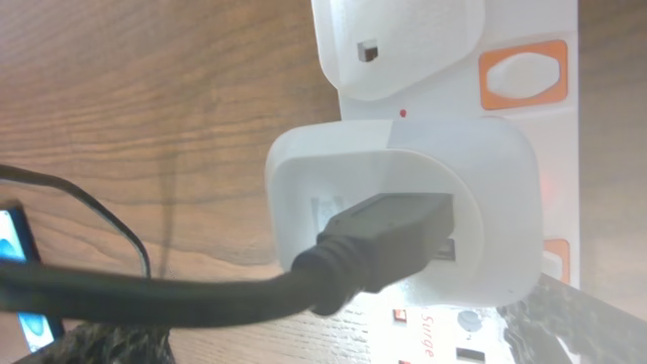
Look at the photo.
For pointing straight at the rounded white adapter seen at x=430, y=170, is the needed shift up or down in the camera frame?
up

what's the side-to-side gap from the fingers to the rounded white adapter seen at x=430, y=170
right by 0.022 meters

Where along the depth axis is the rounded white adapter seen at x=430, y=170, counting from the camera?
0.066 meters

